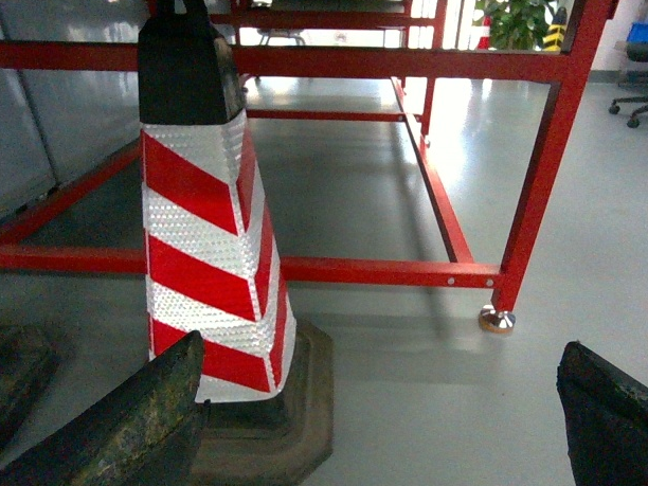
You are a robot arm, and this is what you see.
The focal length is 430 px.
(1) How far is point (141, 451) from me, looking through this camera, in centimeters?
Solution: 7.0
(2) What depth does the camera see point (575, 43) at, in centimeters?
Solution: 63.1
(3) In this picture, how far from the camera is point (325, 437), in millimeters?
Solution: 670
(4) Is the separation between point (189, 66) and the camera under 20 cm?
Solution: No
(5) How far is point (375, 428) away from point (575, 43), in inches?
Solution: 27.0
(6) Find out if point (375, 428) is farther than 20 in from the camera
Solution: Yes
